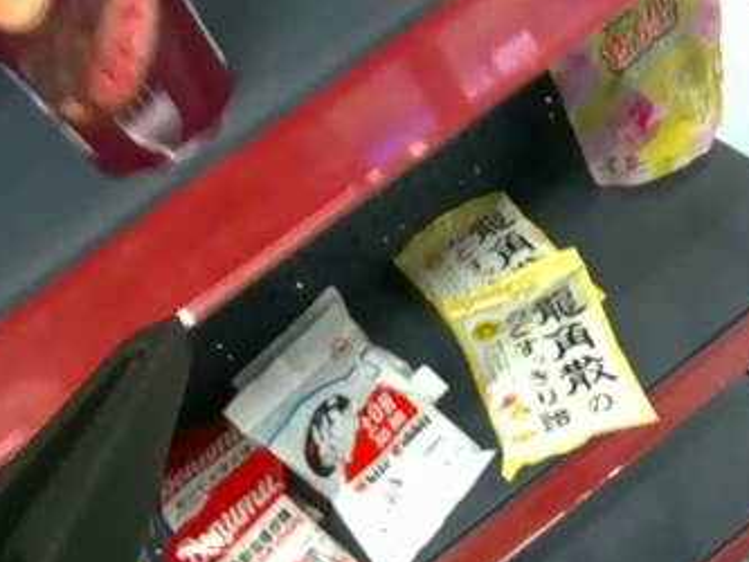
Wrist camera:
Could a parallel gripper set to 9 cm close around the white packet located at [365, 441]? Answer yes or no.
No
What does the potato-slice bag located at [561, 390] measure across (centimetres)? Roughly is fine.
12
